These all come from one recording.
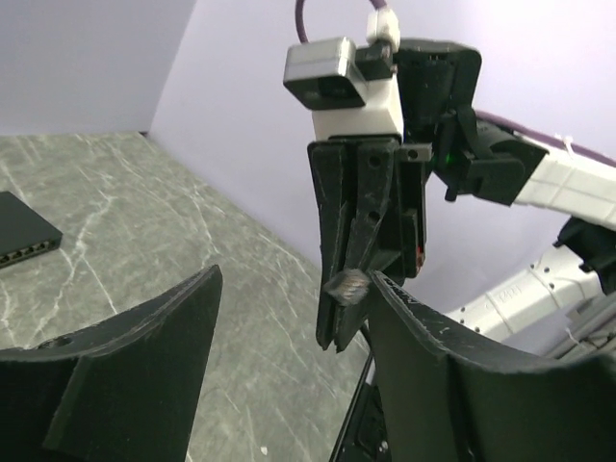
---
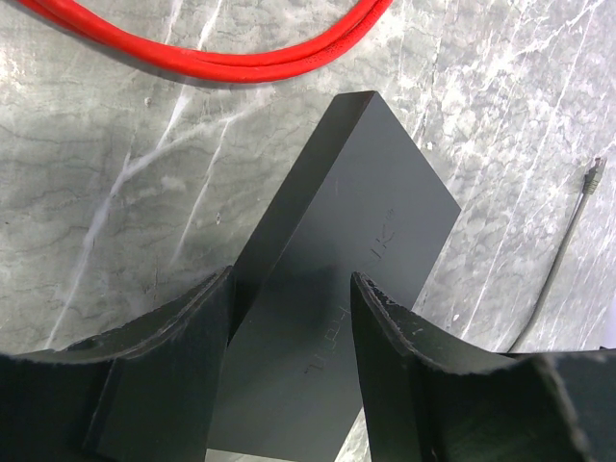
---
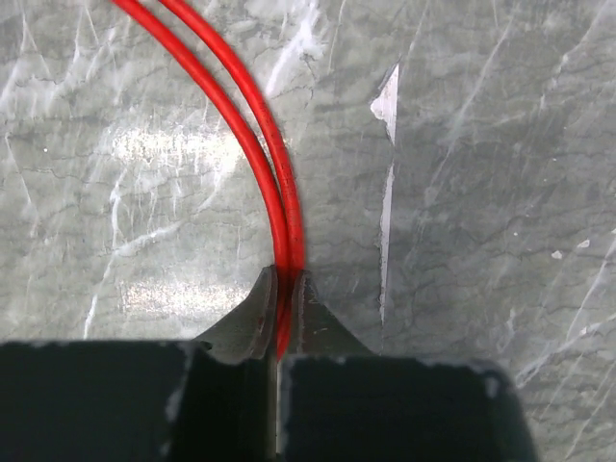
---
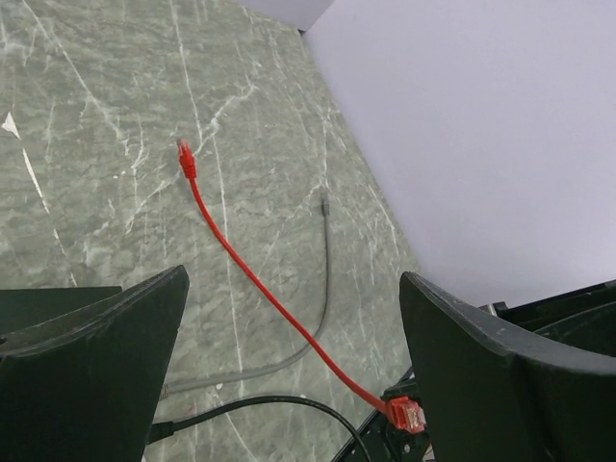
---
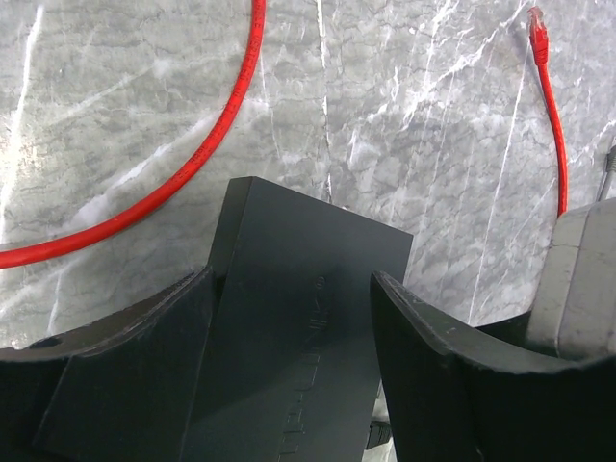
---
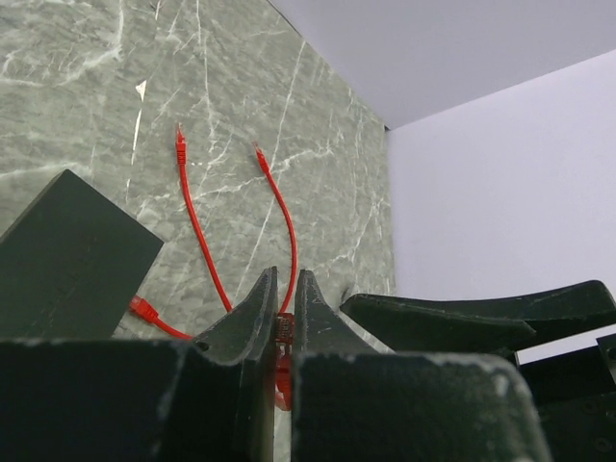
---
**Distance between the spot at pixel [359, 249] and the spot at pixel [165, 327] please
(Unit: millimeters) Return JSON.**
{"estimate_mm": 427}

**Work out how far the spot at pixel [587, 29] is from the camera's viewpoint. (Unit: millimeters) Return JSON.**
{"estimate_mm": 663}

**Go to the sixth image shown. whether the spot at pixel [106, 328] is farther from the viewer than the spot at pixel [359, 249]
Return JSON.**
{"estimate": false}

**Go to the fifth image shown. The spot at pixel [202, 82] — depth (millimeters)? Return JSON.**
{"estimate_mm": 162}

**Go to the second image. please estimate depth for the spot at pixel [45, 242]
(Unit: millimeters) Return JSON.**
{"estimate_mm": 119}

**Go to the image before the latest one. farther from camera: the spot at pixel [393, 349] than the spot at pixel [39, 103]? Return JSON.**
{"estimate": false}

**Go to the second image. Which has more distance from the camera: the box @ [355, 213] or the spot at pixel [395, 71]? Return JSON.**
{"estimate": "spot at pixel [395, 71]"}

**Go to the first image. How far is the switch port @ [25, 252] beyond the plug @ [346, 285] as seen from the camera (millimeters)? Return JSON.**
{"estimate_mm": 305}

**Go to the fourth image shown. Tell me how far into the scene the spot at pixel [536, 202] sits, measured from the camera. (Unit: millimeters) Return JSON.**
{"estimate_mm": 657}

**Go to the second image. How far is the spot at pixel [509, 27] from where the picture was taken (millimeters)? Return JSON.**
{"estimate_mm": 258}

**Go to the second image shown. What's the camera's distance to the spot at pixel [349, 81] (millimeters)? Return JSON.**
{"estimate_mm": 181}

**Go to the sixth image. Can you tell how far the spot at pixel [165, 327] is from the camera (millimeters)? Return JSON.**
{"estimate_mm": 350}

